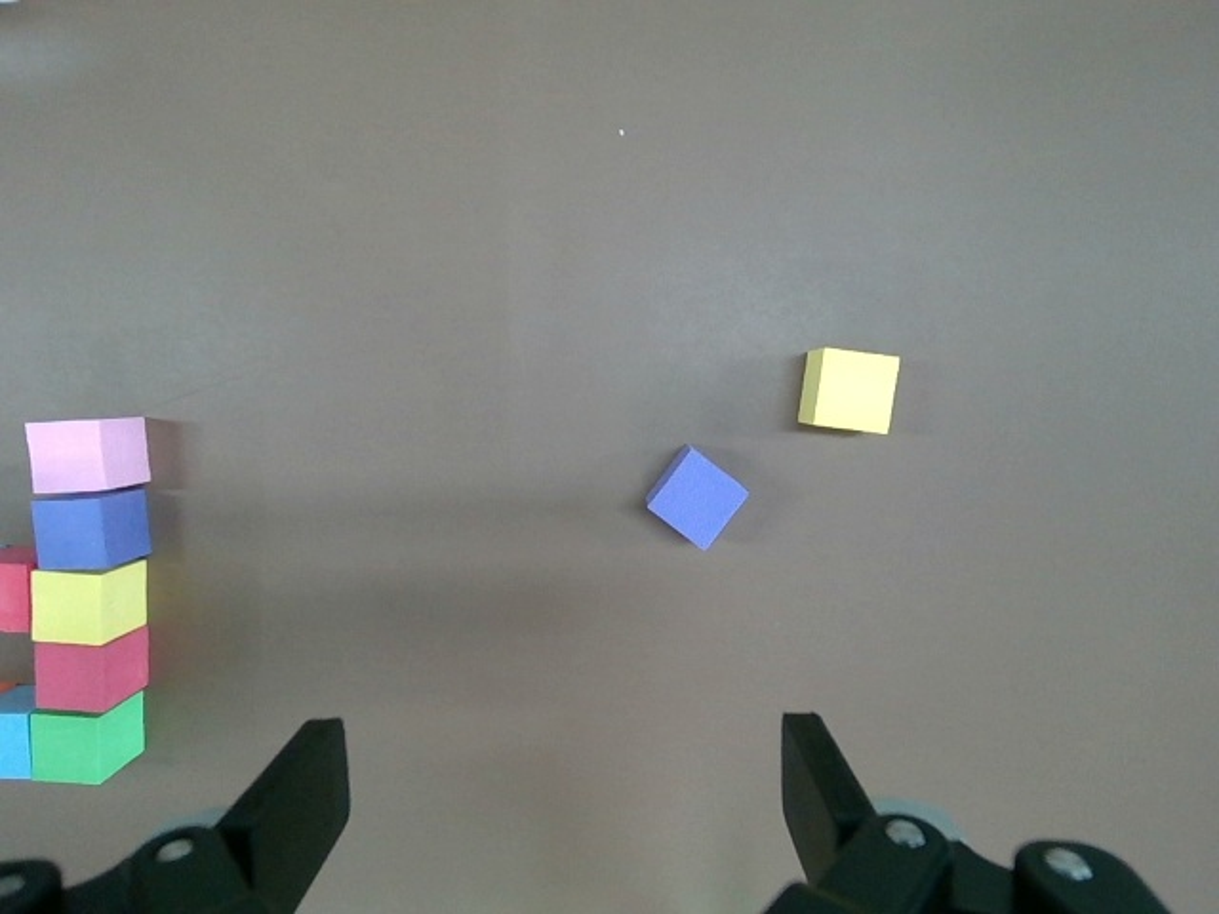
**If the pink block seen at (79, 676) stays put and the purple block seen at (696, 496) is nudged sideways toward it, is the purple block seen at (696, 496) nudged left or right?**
left

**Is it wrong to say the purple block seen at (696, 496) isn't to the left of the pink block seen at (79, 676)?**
no

